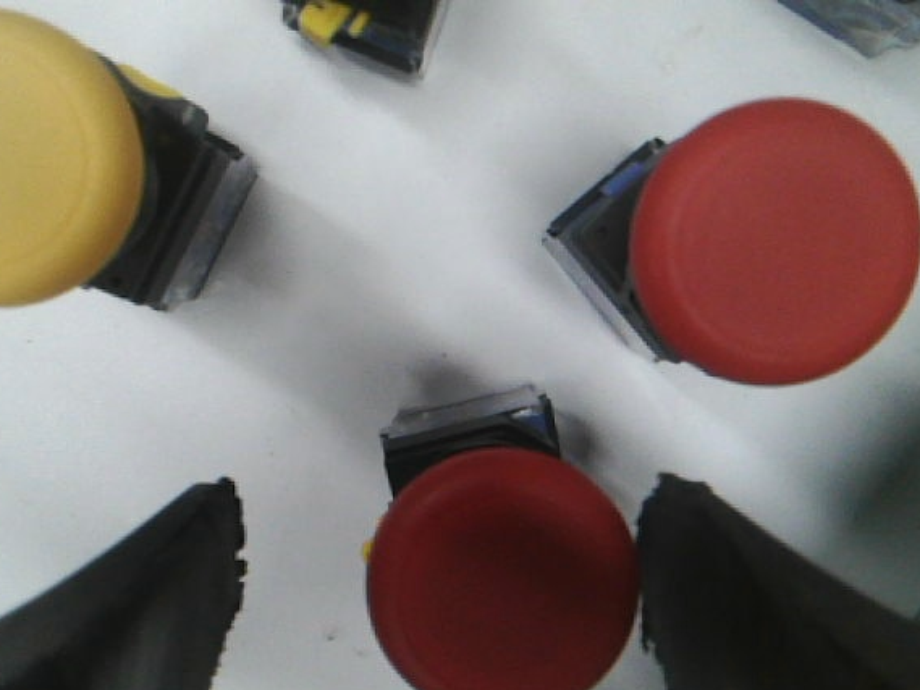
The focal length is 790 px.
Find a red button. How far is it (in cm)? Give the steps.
Location: (502, 579)
Endpoints: (367, 584), (636, 584)
Span in pixels = 636 − 367 = 269 px
Real span ≈ 3.7 cm
Distance from the camera = focal length × real span ÷ span in pixels = 790 × 3.7 ÷ 269 = 10.9 cm
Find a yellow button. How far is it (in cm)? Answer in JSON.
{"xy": [21, 154], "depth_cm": 10.1}
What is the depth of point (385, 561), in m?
0.110
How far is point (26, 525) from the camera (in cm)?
18.3
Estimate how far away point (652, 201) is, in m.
0.107
